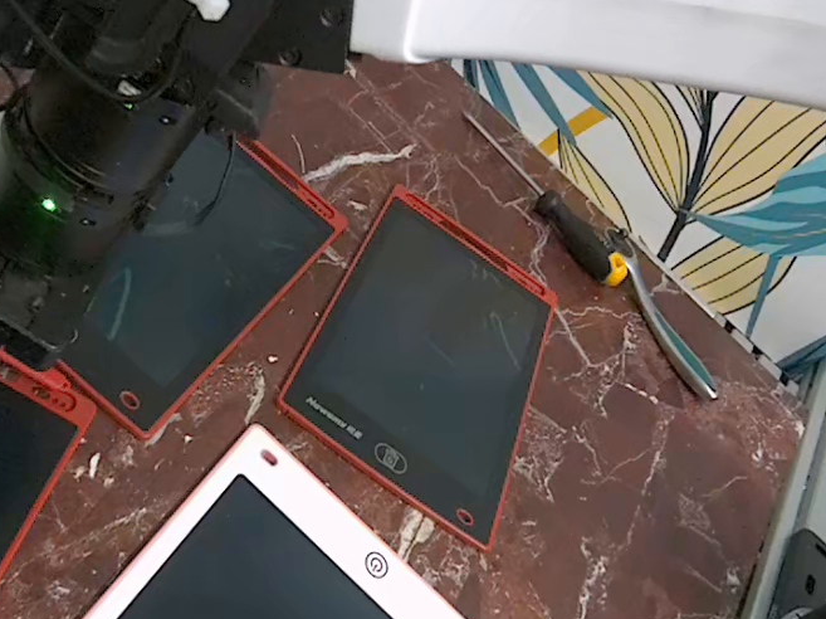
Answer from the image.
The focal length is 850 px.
the red-framed tablet at <418, 369> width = 5.6 inches
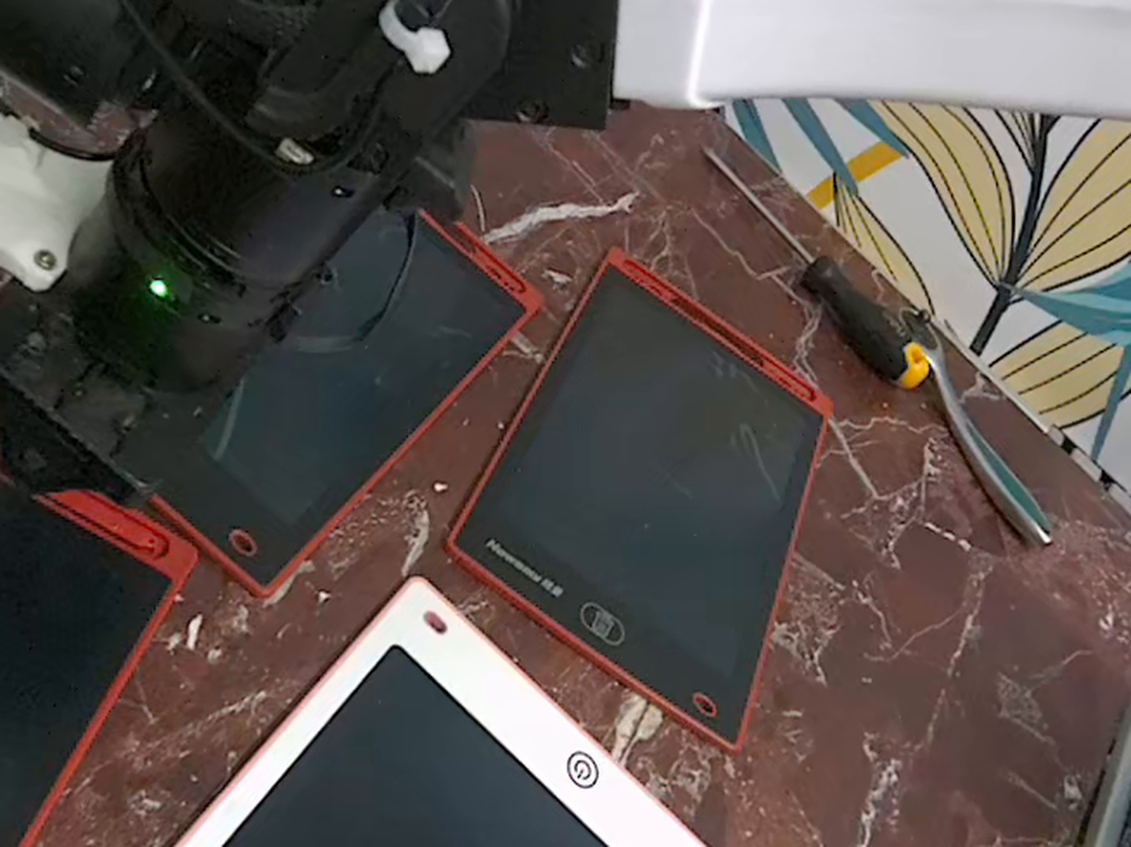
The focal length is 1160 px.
the smaller red tablet at <640, 505> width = 5.6 inches
